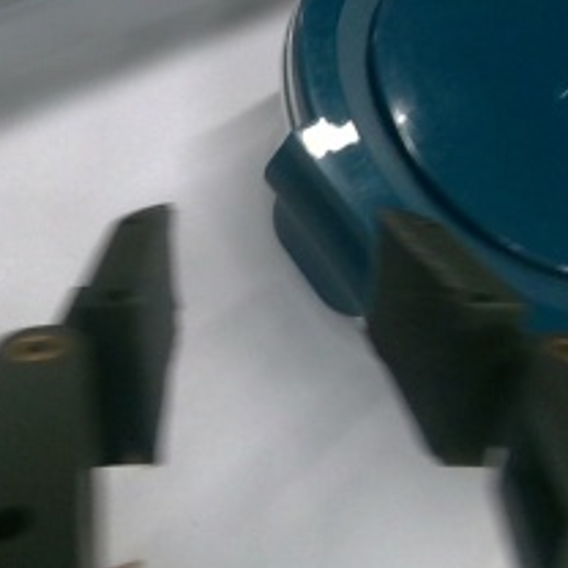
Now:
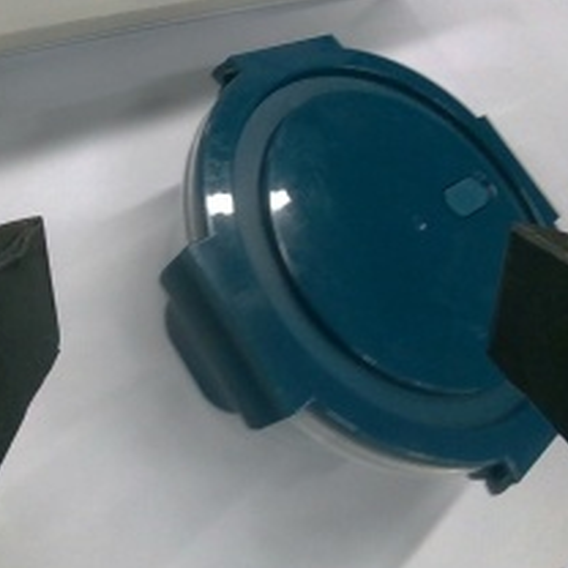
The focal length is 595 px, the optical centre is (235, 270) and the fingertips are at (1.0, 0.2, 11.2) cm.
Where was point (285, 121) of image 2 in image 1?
out of view
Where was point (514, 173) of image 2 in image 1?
out of view
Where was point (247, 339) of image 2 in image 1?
[367, 231]
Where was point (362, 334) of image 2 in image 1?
[502, 219]
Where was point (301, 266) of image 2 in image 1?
[426, 151]
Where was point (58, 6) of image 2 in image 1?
out of view
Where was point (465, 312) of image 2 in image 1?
out of view
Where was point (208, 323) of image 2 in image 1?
[323, 219]
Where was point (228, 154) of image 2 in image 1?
[328, 35]
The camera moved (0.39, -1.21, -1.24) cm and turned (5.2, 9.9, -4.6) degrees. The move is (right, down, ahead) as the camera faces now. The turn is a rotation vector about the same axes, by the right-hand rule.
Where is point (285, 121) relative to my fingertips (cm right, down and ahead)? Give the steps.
In image 1: out of view, so can't triangulate
Estimated depth ~ 18.3 cm
Right of the camera = (x - centre x) * depth / focal length = (285 - 235) * 18.3 / 595 = 1.5 cm
Down from the camera = (y - centre y) * depth / focal length = (121 - 270) * 18.3 / 595 = -4.6 cm
From the fingertips = (right, down, depth) - fingertips = (1.5, -4.6, 18.3) - (1.0, 0.2, 11.2) = (0.5, -4.8, 7.1) cm
Between the fingers? no
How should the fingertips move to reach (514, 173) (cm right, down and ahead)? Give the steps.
In image 1: out of view, so can't triangulate
Estimated depth ~ 22.5 cm
Right of the camera = (x - centre x) * depth / focal length = (514 - 235) * 22.5 / 595 = 10.6 cm
Down from the camera = (y - centre y) * depth / focal length = (173 - 270) * 22.5 / 595 = -3.7 cm
From the fingertips = (right, down, depth) - fingertips = (10.6, -3.7, 22.5) - (1.0, 0.2, 11.2) = (9.6, -3.9, 11.3) cm
Between the fingers? no
